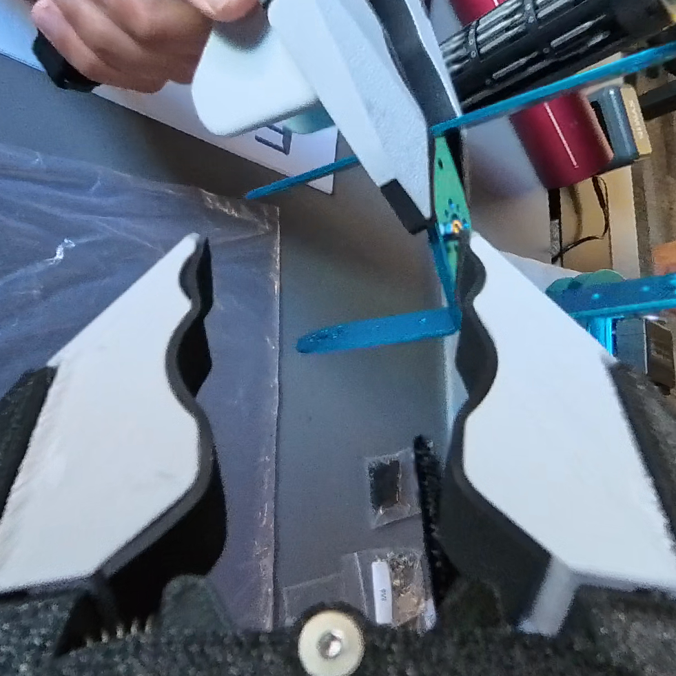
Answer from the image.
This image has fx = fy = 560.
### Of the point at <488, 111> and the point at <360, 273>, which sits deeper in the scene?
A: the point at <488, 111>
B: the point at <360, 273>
B

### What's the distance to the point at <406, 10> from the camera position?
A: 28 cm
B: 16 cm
B

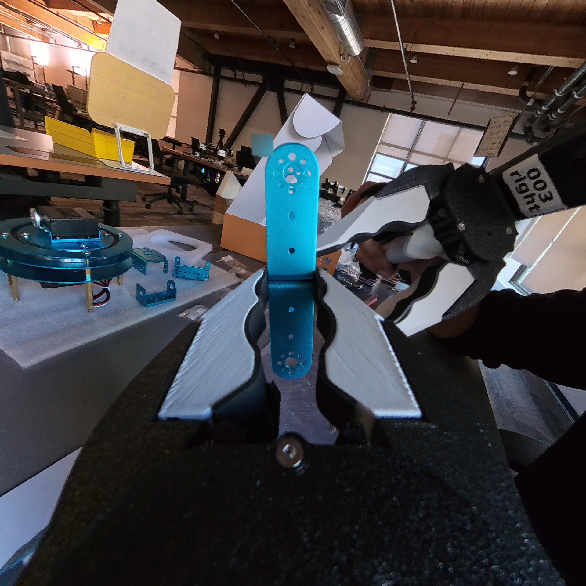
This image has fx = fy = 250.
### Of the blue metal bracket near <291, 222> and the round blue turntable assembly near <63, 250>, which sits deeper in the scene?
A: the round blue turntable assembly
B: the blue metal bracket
A

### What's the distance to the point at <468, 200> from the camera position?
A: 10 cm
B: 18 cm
B

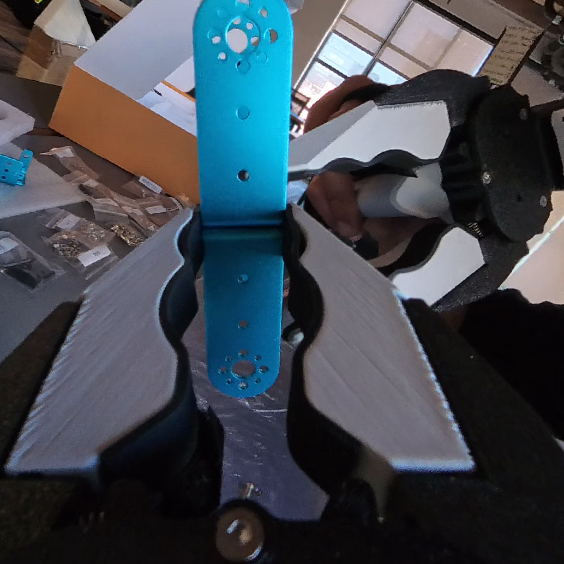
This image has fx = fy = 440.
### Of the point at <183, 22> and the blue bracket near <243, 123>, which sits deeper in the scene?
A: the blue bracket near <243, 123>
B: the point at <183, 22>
B

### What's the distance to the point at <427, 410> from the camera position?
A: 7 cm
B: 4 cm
A

